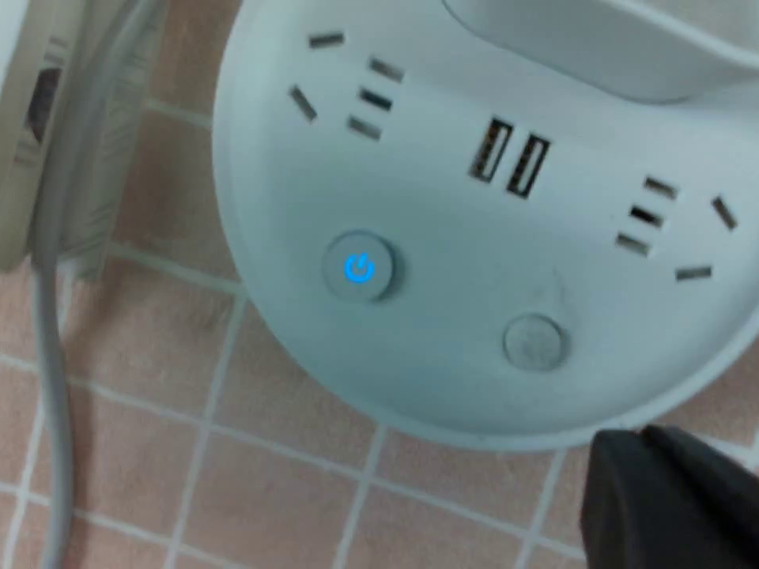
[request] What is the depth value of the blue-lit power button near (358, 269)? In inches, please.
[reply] The blue-lit power button near (358, 269) sits about 6.4 inches away.
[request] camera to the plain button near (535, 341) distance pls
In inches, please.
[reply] The camera is 6.4 inches from the plain button near (535, 341).
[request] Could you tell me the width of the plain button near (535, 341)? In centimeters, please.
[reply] roughly 1.5 centimeters
